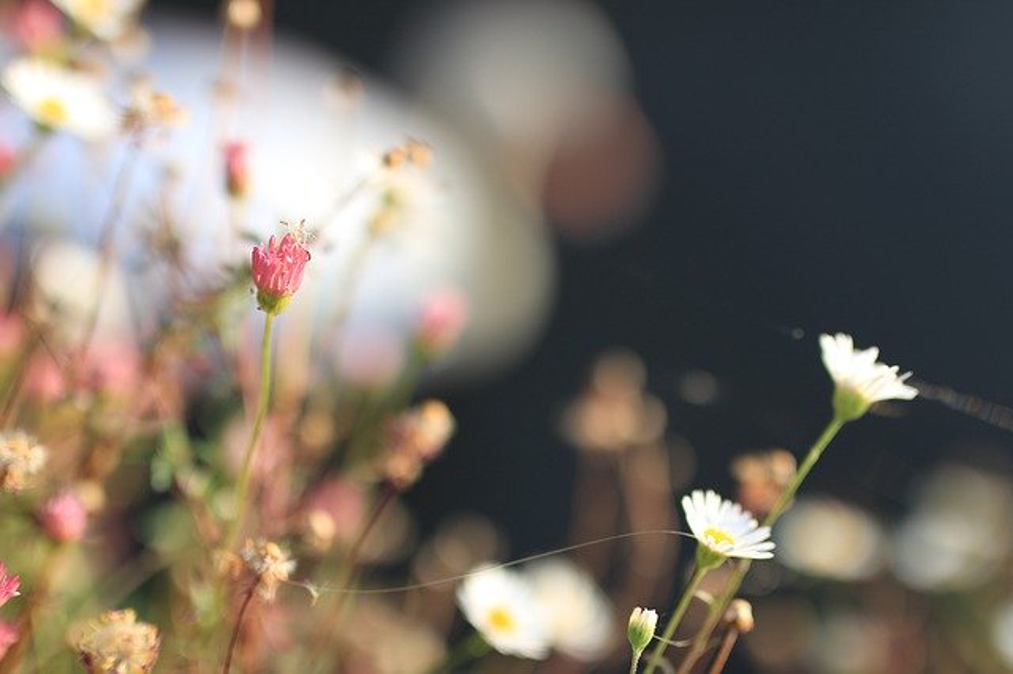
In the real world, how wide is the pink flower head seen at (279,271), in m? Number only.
0.009

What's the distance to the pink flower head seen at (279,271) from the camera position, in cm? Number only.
36.0

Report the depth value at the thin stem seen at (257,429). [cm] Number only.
36.6

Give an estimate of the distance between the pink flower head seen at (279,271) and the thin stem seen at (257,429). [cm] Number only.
3.0

